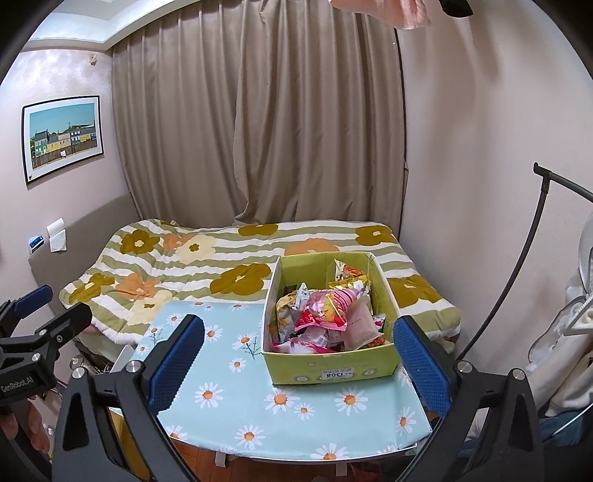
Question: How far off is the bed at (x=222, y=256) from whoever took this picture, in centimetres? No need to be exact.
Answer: 122 cm

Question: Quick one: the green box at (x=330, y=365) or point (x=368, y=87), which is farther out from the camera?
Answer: point (x=368, y=87)

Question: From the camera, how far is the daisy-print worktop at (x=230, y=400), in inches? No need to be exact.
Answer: 15 in

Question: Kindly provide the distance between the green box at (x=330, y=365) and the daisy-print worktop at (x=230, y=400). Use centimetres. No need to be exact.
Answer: 23 cm

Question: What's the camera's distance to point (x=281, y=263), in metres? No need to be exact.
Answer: 0.59 m

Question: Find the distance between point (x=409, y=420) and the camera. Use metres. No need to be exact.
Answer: 0.29 m

